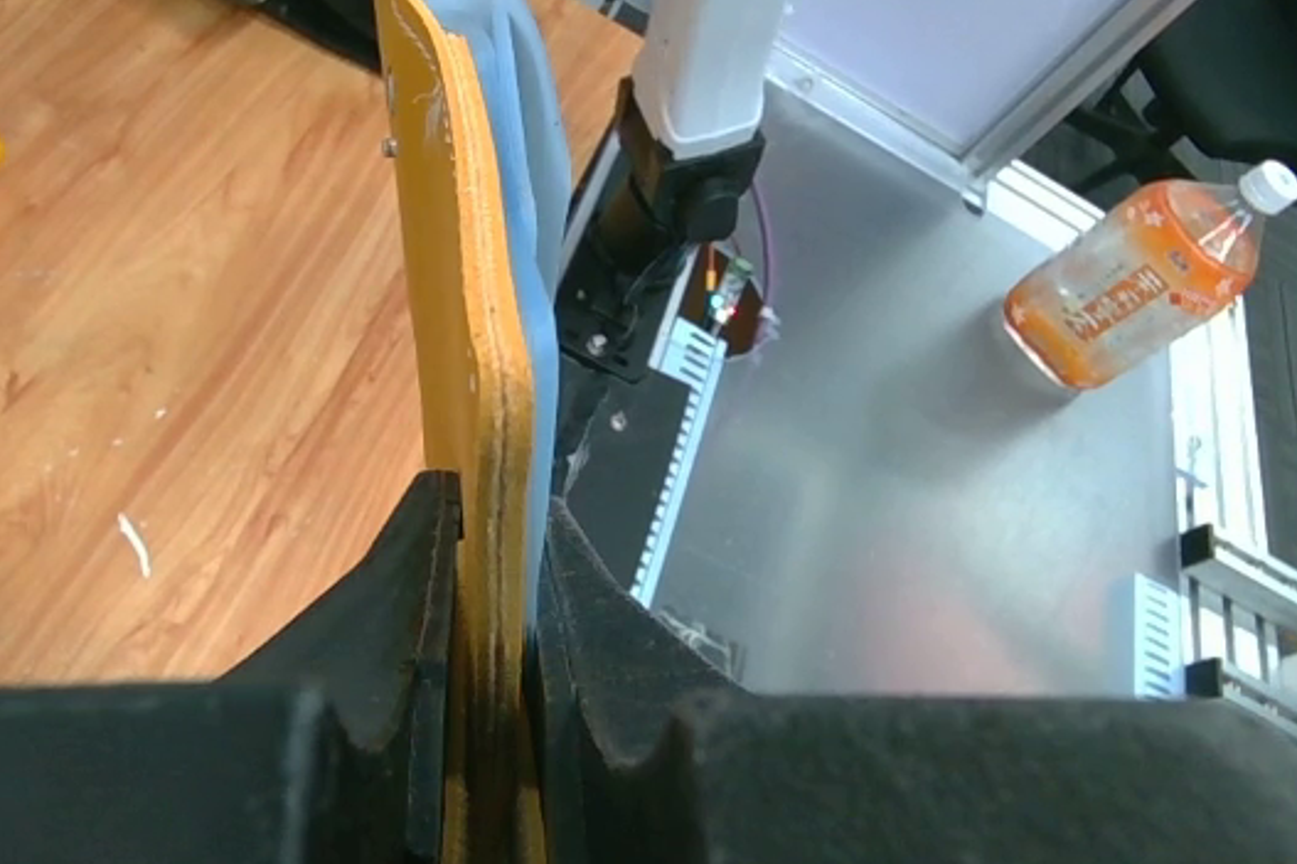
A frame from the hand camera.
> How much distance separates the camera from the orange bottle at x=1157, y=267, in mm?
About 701 mm
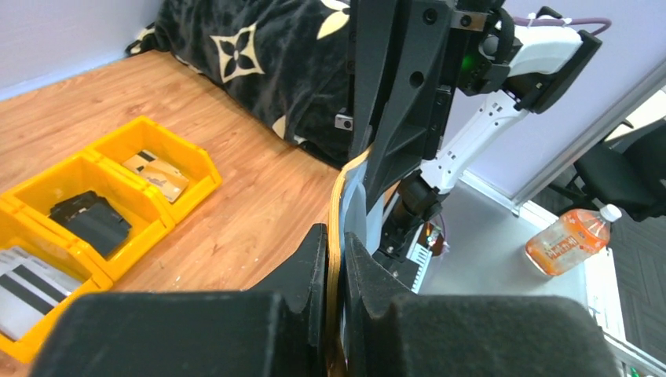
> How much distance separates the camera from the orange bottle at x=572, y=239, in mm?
About 696 mm
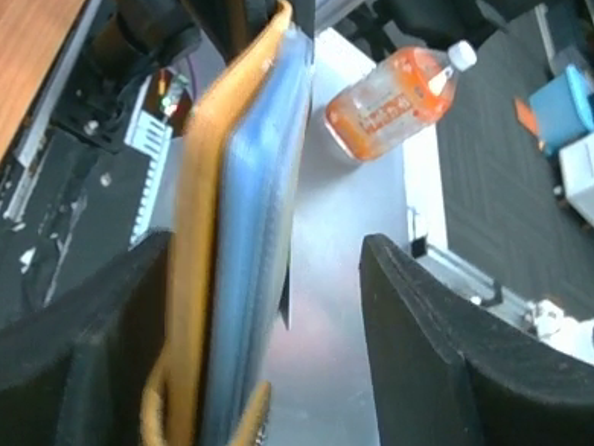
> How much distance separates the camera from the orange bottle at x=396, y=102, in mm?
About 802 mm
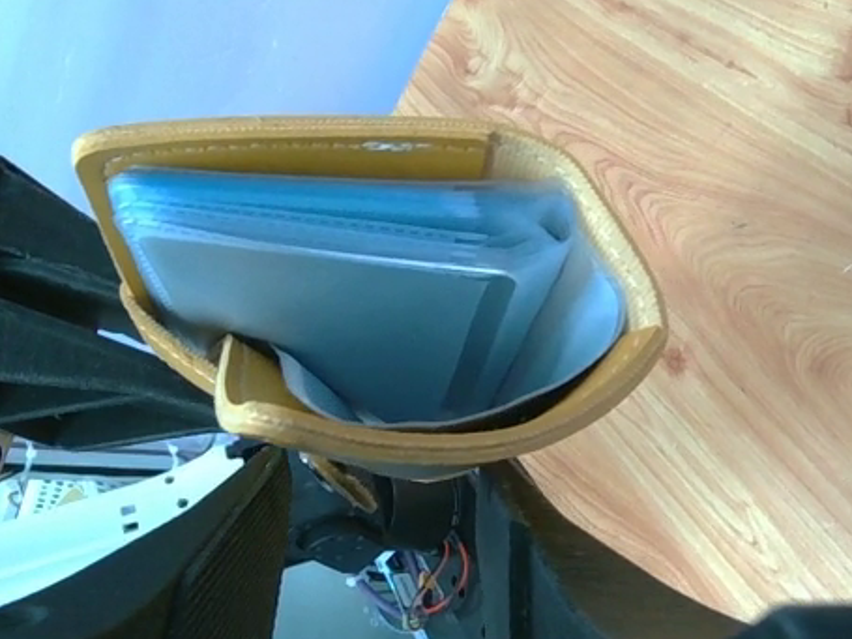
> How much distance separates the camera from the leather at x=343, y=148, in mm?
About 108 mm
